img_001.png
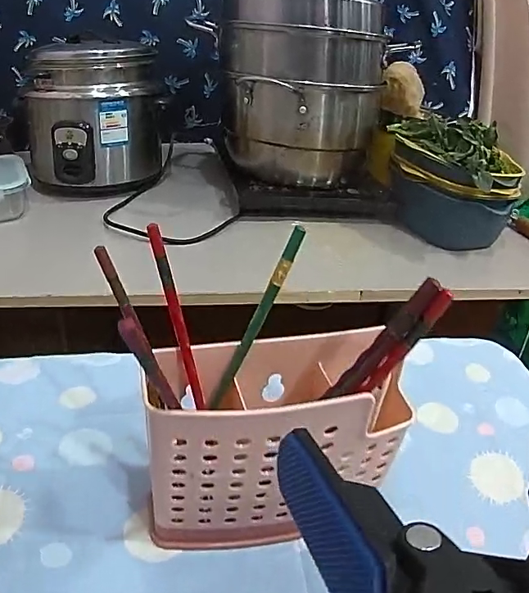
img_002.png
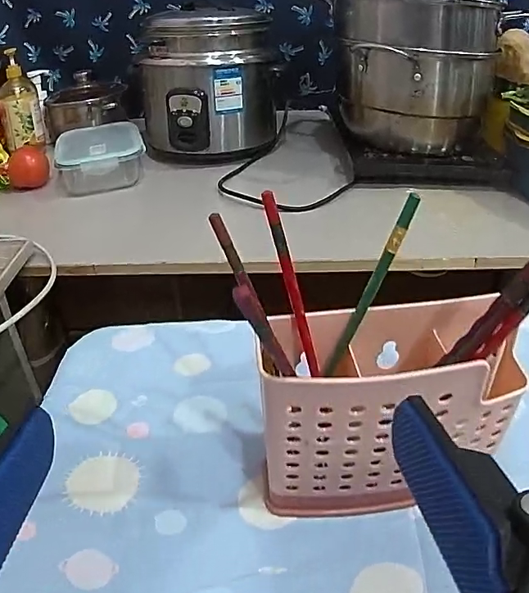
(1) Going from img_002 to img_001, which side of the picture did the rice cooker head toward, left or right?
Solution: Left.
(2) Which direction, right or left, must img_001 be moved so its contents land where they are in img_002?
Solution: Right.
